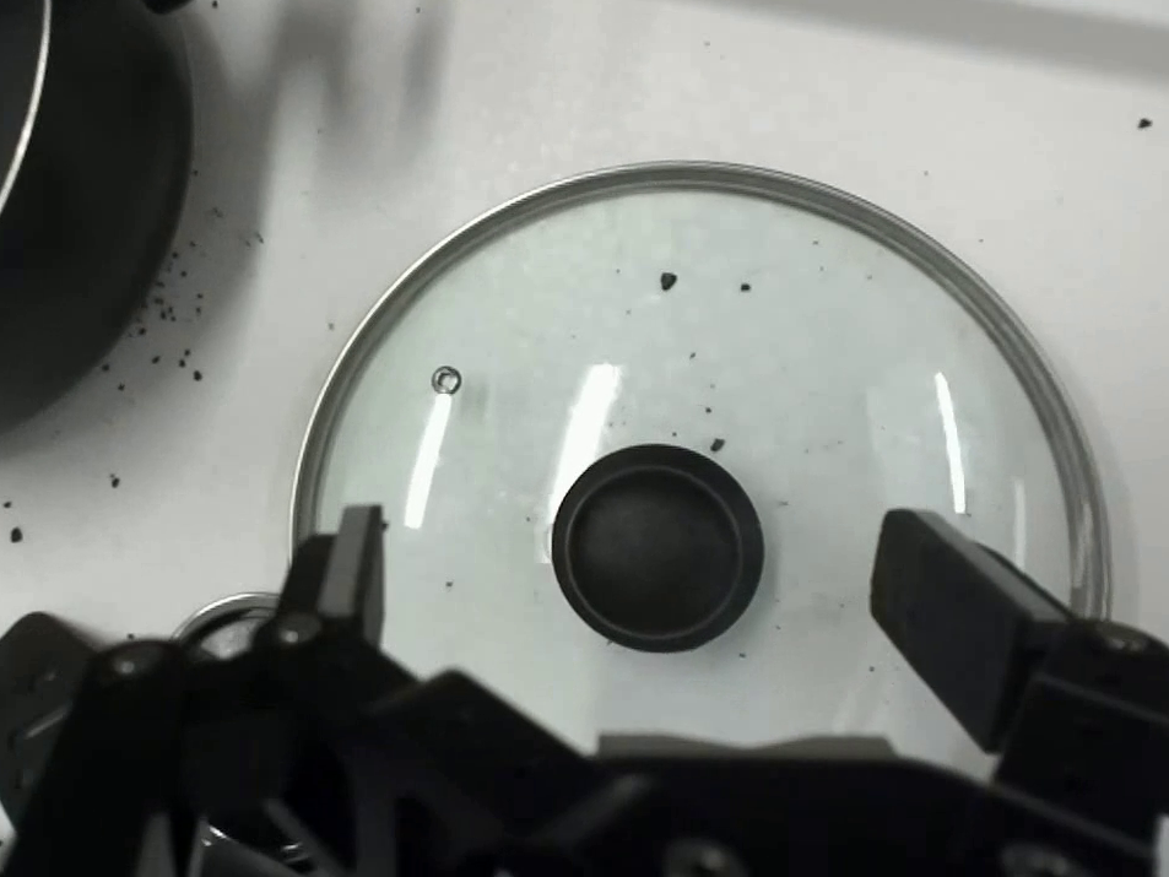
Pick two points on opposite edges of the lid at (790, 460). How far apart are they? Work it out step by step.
Real size: about 24.5 cm
Edge pixels: (307, 442), (1094, 472)
Apparent size = sqrt((1094 - 307)^2 + (472 - 442)^2) = 788 px
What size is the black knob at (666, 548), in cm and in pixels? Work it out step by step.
Real size: about 5.6 cm
Edge pixels: (554, 537), (762, 558)
Apparent size = sqrt((762 - 554)^2 + (558 - 537)^2) = 209 px
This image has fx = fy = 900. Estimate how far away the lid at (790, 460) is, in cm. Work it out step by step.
Distance = focal length * real size / apparent size = 900 * 24.5 / 788 = 28.0 cm
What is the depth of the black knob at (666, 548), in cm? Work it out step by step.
Distance = focal length * real size / apparent size = 900 * 5.6 / 209 = 24.1 cm
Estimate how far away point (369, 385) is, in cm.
32.2
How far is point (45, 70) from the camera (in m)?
0.246
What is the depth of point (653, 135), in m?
0.303
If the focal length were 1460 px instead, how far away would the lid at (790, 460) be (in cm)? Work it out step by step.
Distance = focal length * real size / apparent size = 1460 * 24.5 / 788 = 45.4 cm
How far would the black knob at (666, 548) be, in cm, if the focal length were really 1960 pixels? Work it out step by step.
Distance = focal length * real size / apparent size = 1960 * 5.6 / 209 = 52.5 cm
